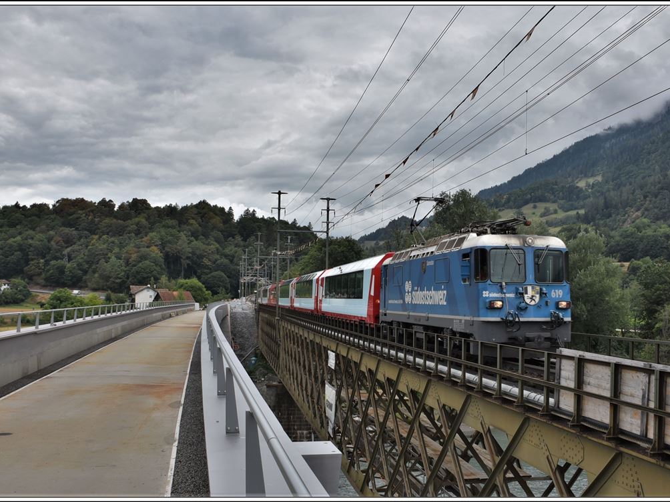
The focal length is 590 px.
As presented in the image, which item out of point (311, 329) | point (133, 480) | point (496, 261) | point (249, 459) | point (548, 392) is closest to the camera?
point (249, 459)

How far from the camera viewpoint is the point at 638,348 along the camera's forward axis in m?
48.5

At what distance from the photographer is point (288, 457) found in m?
3.17

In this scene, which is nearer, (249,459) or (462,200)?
(249,459)

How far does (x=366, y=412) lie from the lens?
19.8 metres

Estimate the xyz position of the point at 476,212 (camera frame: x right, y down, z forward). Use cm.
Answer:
(1621, -442, 6853)

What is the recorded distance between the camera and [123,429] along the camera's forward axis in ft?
29.0

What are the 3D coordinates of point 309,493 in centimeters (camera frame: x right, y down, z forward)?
(-12, 114, 277)

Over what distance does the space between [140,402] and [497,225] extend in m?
9.87

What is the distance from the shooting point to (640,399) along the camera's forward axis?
7090 mm

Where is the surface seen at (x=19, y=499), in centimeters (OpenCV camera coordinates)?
(-185, 145, 341)

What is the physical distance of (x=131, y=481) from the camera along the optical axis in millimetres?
6285

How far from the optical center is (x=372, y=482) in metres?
18.8

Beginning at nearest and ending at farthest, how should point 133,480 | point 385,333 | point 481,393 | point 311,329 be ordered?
point 133,480 → point 481,393 → point 385,333 → point 311,329

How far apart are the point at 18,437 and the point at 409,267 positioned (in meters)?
13.4

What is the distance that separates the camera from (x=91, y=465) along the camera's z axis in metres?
6.83

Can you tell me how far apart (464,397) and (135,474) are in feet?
24.5

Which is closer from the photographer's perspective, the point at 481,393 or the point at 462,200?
the point at 481,393

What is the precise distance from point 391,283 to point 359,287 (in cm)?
460

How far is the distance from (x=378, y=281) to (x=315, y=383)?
9.82 meters

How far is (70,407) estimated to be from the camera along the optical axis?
10.6 m

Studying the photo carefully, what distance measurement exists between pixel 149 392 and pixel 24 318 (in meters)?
10.9

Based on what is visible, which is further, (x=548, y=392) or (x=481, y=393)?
(x=481, y=393)
